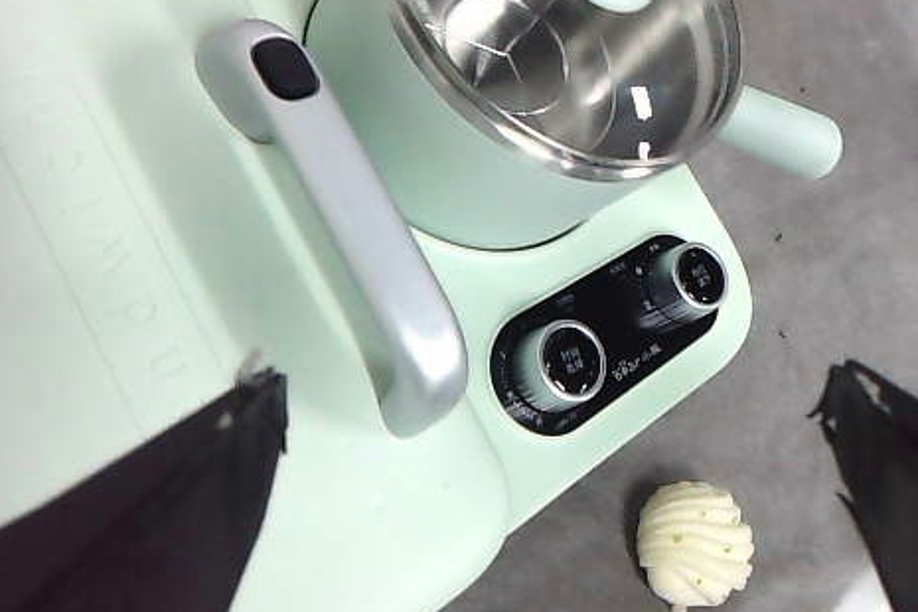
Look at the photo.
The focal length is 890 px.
- Which direction in the image, down or up, should the white ridged bun be moved toward the knob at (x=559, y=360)?
- Up.
- i'm wondering: would 11 inches forward leave the fingertips short of the knob?
- No.
- Tell me: which way should the gripper move sideways to avoid the white ridged bun, left or right?
- Left.
